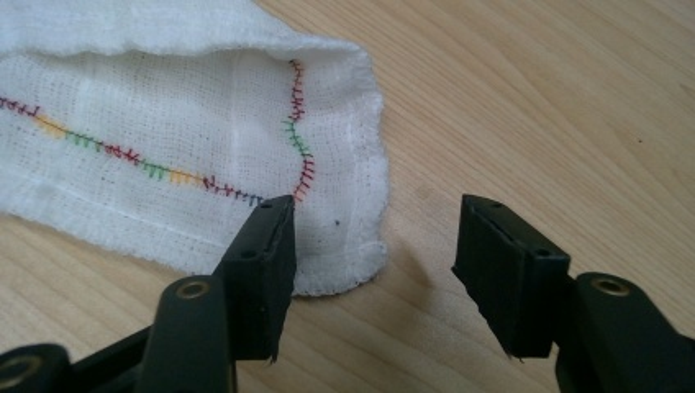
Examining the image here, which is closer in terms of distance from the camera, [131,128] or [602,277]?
[602,277]

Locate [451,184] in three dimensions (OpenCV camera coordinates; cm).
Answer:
(3.9, -0.4, 13.2)

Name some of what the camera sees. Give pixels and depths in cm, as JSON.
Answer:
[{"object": "tabletop", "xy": [531, 107], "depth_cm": 15.4}]

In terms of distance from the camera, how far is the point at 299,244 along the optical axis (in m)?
0.11

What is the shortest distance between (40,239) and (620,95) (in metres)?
0.23

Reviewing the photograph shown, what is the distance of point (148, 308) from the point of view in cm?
9.9

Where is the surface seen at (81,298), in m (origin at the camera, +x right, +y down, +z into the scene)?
(-0.073, 0.028, 0.097)

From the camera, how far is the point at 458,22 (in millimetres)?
164

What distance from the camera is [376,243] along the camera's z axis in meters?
0.12

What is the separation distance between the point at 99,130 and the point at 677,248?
0.22 meters

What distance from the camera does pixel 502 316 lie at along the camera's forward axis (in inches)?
2.90

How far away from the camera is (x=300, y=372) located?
10.1 centimetres

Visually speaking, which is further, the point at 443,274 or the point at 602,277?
the point at 443,274

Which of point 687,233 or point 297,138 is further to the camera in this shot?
point 687,233

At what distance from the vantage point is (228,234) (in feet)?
0.32

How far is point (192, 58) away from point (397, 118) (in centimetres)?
7.6

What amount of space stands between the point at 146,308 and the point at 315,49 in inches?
3.83

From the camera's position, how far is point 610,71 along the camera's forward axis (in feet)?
0.57
